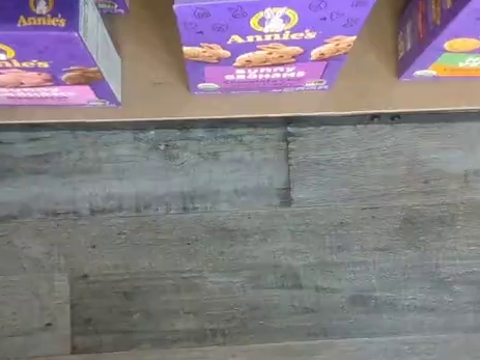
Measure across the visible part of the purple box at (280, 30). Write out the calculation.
True span ≈ 13.6 cm
Endpoints: (179, 30), (360, 30)
Span in the image = 360 - 179 = 181 px
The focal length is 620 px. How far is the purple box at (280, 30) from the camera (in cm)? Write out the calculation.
Distance from the camera = focal length × true span / span in the image = 620 × 13.6 / 181 = 46.6 cm
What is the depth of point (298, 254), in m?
0.670
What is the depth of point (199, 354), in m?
0.659
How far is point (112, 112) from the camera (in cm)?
61.5
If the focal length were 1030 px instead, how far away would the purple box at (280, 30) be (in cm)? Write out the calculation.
Distance from the camera = focal length × true span / span in the image = 1030 × 13.6 / 181 = 77.4 cm
